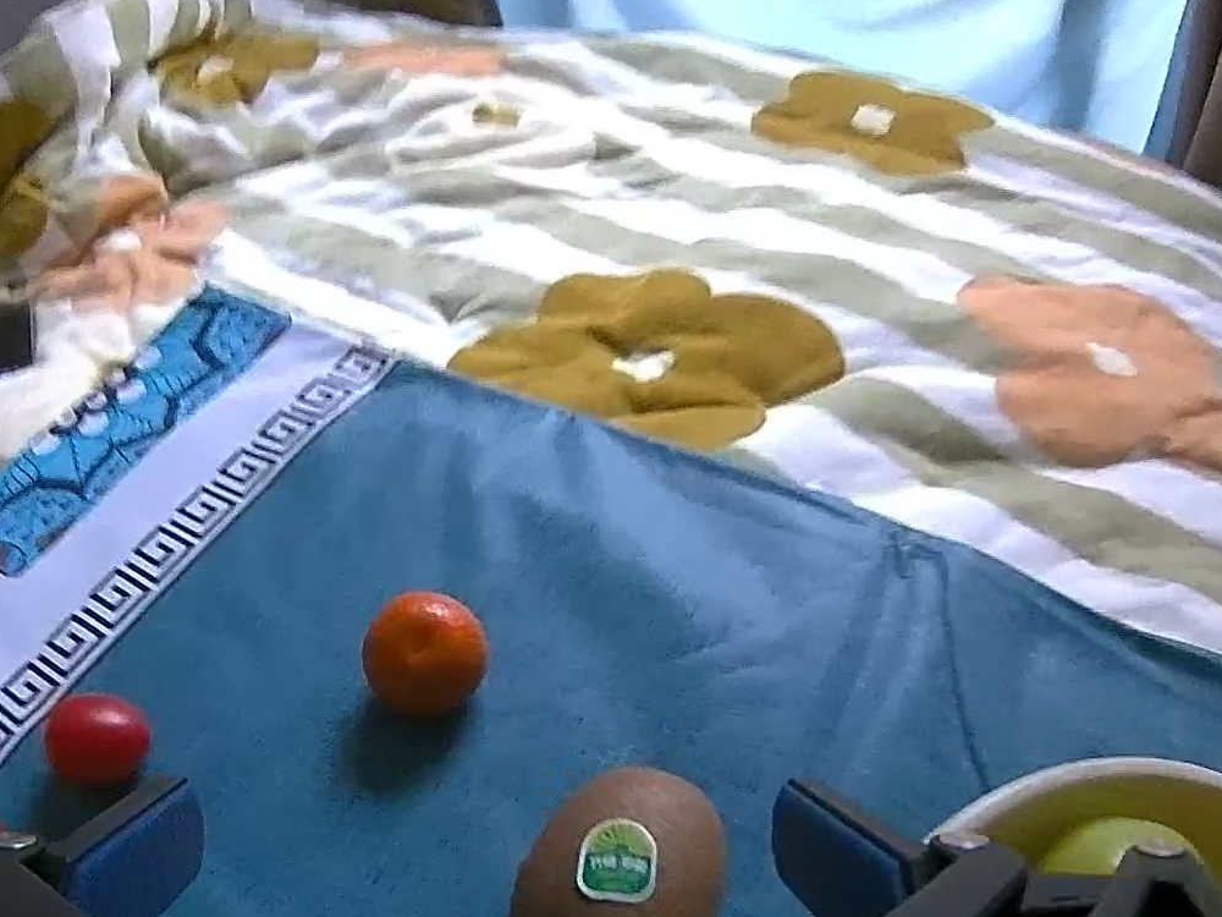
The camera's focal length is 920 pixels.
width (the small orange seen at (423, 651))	4 cm
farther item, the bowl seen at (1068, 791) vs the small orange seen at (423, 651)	the small orange
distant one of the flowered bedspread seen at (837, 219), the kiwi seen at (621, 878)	the flowered bedspread
